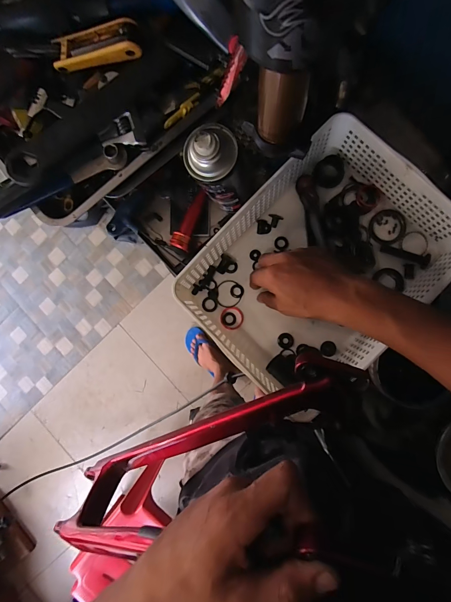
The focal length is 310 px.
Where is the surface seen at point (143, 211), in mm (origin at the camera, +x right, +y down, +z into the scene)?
(-137, -148, 507)

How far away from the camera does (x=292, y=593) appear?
0.179m

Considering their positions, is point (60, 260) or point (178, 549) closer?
point (178, 549)

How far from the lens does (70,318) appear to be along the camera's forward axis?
143.5 cm

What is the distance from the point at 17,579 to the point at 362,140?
7.012ft

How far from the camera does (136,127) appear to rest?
40.5 cm

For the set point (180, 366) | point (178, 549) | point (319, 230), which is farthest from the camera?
point (180, 366)

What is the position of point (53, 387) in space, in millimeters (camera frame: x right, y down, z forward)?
(-807, 405, 1429)

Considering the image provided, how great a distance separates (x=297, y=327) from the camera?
0.453m

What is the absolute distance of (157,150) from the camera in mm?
425

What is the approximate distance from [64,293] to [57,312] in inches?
3.91

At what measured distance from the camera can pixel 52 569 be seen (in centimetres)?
147.4

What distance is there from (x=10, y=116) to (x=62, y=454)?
148.7cm

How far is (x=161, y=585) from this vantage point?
206 millimetres

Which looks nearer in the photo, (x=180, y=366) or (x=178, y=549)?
(x=178, y=549)

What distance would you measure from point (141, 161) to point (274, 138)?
0.267 m

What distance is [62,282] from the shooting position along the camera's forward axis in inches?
56.35

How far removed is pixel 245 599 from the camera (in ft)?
0.592

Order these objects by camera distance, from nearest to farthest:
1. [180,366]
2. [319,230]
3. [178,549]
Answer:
[178,549] < [319,230] < [180,366]

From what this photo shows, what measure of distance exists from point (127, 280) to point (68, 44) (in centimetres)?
108.9

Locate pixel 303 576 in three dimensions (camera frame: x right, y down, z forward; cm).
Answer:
(4.6, 16.3, 18.1)

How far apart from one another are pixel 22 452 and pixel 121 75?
1.702 metres
